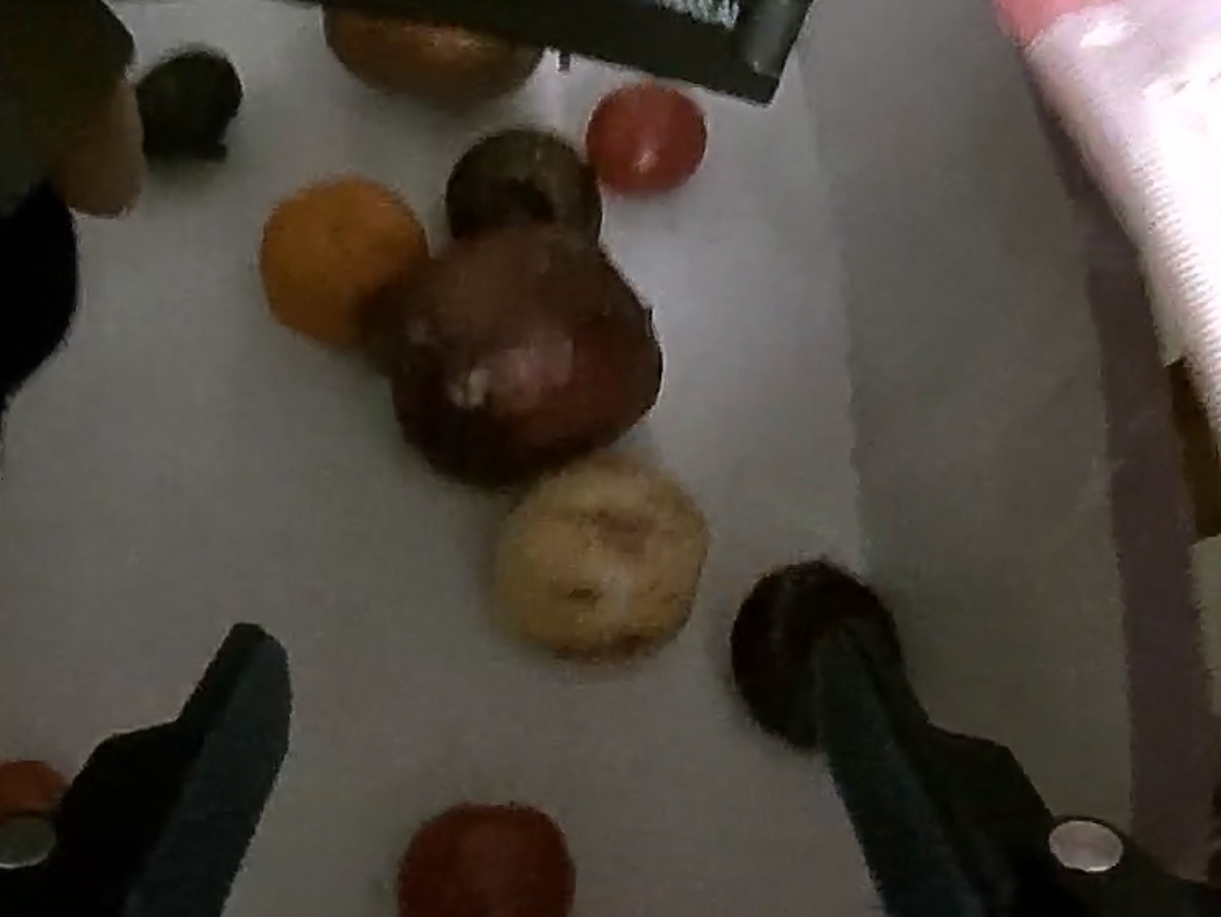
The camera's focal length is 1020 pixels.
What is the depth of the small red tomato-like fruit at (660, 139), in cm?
28.1
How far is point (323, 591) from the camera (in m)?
0.234
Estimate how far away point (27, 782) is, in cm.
19.7
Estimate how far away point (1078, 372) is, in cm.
16.0
